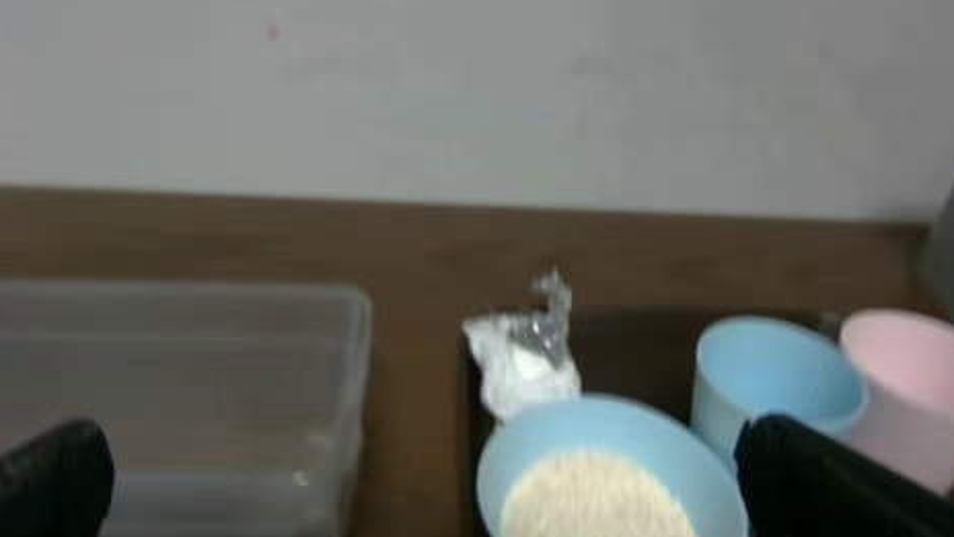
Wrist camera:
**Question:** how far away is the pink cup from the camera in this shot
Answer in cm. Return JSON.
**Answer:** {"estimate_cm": 34.5}

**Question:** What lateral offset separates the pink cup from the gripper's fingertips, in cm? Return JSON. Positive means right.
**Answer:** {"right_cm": 27.1}

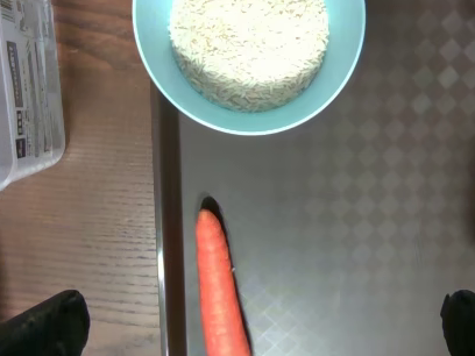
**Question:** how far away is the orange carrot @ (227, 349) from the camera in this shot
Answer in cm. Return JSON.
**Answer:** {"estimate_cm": 25.0}

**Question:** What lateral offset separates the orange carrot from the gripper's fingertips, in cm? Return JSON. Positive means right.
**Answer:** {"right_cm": -2.7}

